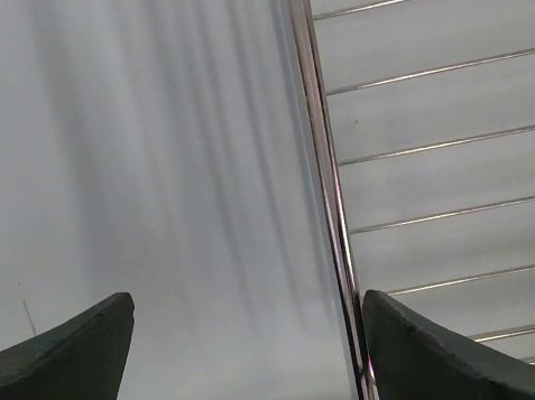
Pulling the dish rack near (455,98) to centre it in the picture: is the leading edge its left or right side?
left
To centre the dish rack near (455,98), which direction would be productive to pan, left or right?
right
